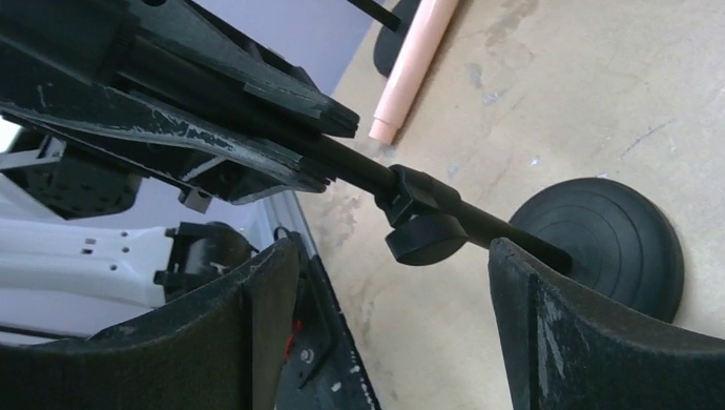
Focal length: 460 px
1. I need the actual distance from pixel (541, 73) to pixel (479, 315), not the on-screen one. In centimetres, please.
roughly 18.7 cm
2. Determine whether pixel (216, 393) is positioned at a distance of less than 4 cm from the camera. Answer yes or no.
no
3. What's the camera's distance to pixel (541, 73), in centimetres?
roughly 33.6 cm
